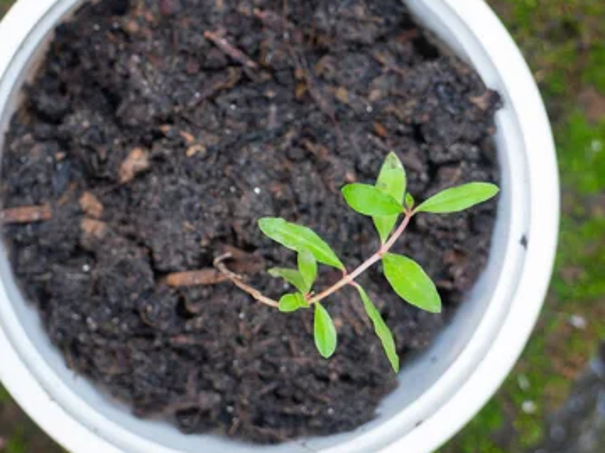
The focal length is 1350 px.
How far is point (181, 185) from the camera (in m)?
0.341
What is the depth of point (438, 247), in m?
0.341
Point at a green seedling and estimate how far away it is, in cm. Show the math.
Location: (392, 266)
Edge pixels: (274, 306), (490, 185)
Apparent size = sqrt((490 - 274)^2 + (306 - 185)^2) = 248 px
Real size: about 5.5 cm
Distance from the camera = focal length * real size / apparent size = 1350 * 5.5 / 248 = 29.9 cm
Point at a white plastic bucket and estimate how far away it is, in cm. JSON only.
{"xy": [421, 381], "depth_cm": 33.8}
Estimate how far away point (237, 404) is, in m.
0.342
